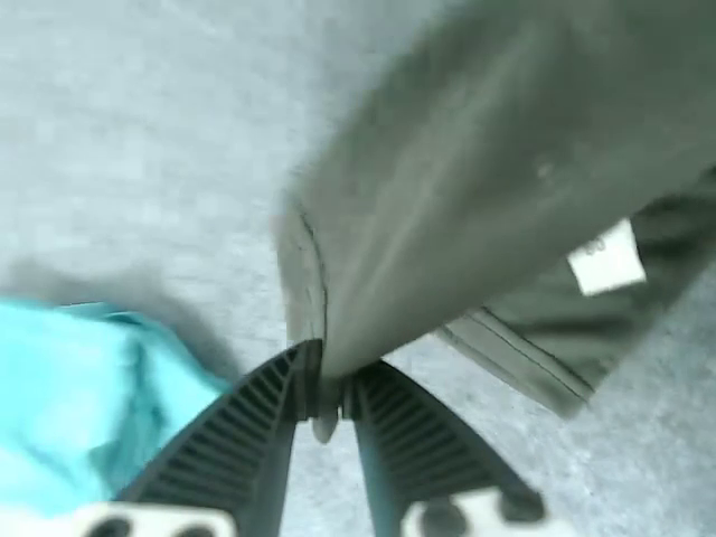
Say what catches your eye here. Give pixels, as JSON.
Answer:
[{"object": "white label", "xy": [608, 256]}]

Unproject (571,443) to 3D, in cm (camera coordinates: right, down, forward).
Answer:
(10.1, 8.1, 23.2)

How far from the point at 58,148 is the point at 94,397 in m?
0.121

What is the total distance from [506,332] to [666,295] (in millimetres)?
62

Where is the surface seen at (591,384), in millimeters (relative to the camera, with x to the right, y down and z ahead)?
(100, 49, 210)

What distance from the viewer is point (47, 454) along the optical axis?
0.229 meters

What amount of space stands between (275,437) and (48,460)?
185 mm

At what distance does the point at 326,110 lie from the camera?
0.220 metres

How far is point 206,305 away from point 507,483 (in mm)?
190

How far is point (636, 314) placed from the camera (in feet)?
0.648

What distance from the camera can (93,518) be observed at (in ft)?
0.236

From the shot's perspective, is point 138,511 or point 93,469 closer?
point 138,511

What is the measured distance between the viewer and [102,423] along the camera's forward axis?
0.229 metres

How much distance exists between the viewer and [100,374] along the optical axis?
0.234m

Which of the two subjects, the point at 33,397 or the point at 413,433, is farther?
the point at 33,397

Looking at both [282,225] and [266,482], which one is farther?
[282,225]

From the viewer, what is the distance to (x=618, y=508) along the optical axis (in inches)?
9.24

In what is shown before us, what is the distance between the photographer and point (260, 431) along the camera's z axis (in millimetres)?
99
